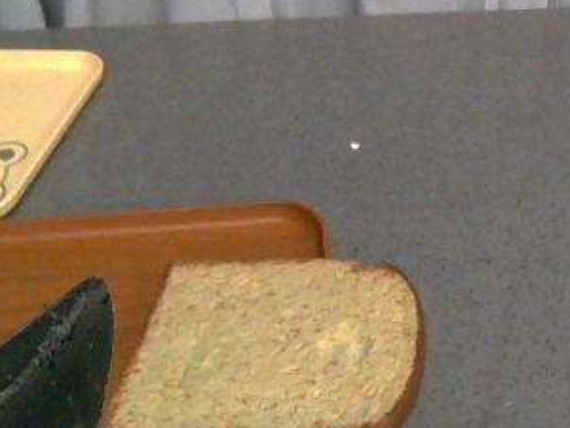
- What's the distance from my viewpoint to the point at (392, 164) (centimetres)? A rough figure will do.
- 52 cm
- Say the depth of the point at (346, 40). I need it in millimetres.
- 670 mm
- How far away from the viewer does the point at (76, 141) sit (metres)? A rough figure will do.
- 0.57 m
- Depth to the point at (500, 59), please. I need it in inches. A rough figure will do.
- 25 in
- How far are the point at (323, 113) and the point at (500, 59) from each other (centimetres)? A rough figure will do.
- 17 cm
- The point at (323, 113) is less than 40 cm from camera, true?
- no
